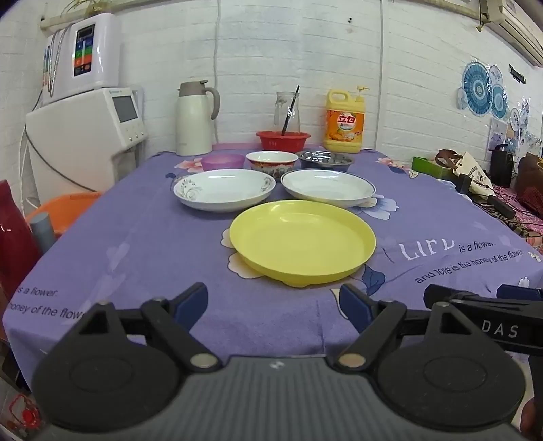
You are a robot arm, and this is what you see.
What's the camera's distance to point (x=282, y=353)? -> About 6.8 inches.
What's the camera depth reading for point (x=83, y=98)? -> About 20.4 inches.
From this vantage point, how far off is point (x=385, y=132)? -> About 38.0 inches.
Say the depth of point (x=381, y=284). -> About 9.5 inches.
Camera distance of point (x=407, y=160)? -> About 40.9 inches.
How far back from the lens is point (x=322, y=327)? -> About 7.7 inches.
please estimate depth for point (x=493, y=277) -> About 9.5 inches.
